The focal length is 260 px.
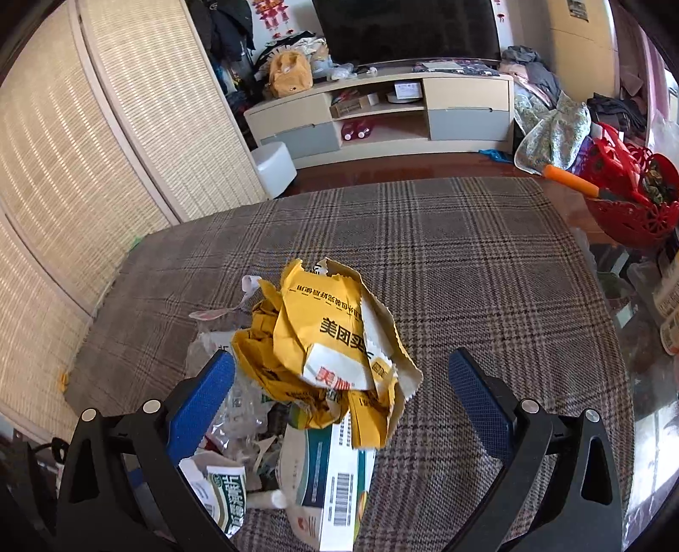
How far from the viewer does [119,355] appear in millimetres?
335

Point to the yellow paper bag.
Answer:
[327, 353]

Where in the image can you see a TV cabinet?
[382, 115]

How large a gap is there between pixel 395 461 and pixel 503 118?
1513 millimetres

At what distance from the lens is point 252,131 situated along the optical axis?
4.289 ft

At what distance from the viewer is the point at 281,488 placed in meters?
0.132

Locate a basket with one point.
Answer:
(637, 204)

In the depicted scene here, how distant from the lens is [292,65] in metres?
1.050

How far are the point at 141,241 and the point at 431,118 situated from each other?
1.371 metres

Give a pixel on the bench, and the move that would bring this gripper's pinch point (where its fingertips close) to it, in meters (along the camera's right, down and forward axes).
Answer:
(488, 272), offset (0.170, -0.045, 0.135)

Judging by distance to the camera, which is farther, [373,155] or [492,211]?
[373,155]

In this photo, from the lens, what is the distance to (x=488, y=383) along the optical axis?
0.077 meters

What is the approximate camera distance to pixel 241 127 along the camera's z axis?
1.378 meters

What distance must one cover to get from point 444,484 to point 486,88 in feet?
4.838

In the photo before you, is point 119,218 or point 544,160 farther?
point 544,160

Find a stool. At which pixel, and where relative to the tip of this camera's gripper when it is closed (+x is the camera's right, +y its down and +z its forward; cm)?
(276, 170), offset (-31.1, -58.2, 107.1)

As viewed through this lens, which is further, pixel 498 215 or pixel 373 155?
pixel 373 155

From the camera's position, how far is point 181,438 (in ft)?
0.200

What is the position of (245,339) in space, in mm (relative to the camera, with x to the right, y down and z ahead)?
(-62, 40, 163)

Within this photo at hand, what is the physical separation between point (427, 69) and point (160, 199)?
1.316 metres

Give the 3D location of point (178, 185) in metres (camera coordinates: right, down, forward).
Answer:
(-0.528, -0.311, 0.706)

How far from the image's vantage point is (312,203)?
443 millimetres
